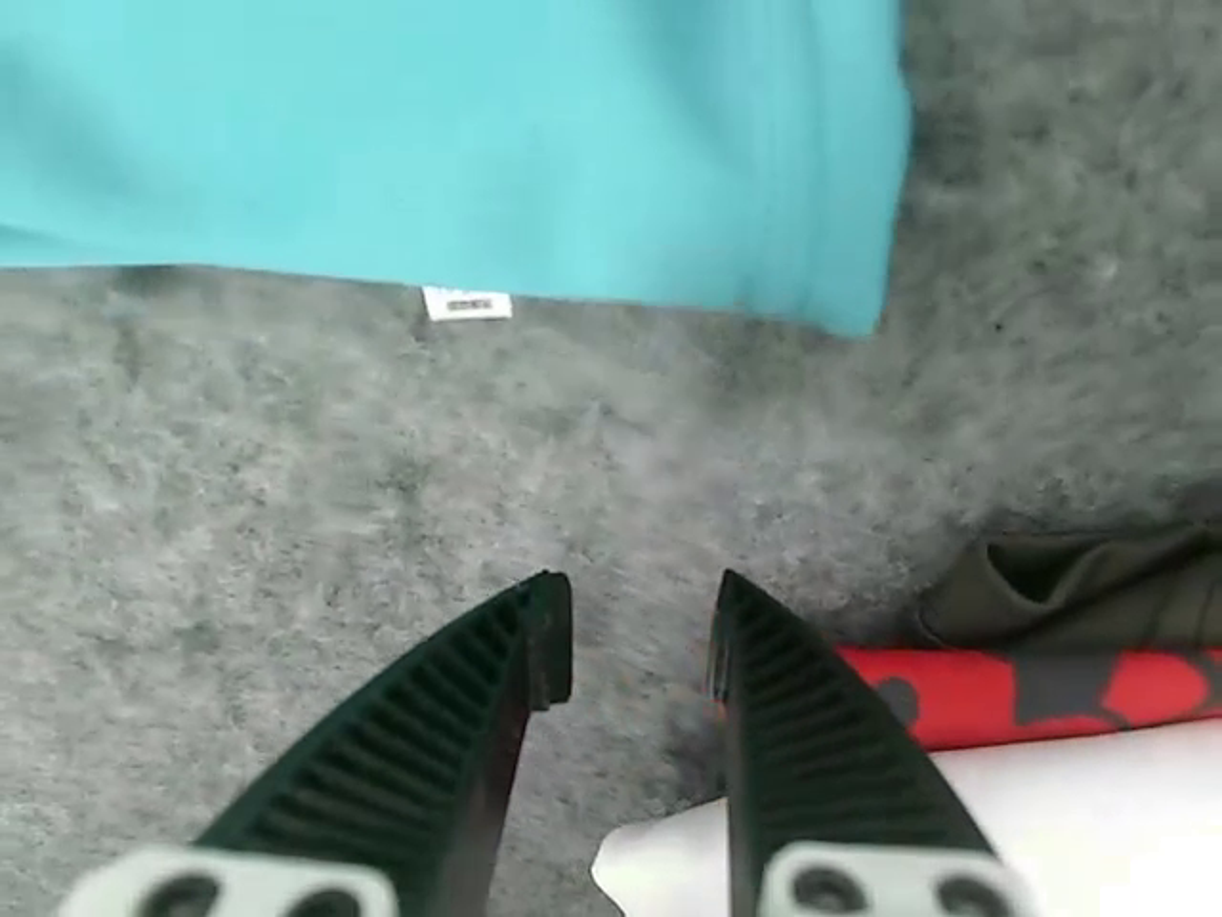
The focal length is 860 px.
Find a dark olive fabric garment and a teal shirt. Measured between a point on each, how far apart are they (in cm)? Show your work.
Dark olive fabric garment: at (1093, 591), depth ≈ 15.7 cm
Teal shirt: at (694, 153), depth ≈ 10.4 cm
Offset across the image ≈ 9.7 cm
Depth offset = 15.7 - 10.4 = 5.3 cm
Straight-line distance = √(offset across the image² + depth offset²) = √(9.7² + 5.3²) = 11.1 cm
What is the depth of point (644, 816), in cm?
20.3
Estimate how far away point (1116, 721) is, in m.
0.146
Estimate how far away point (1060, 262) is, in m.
0.142
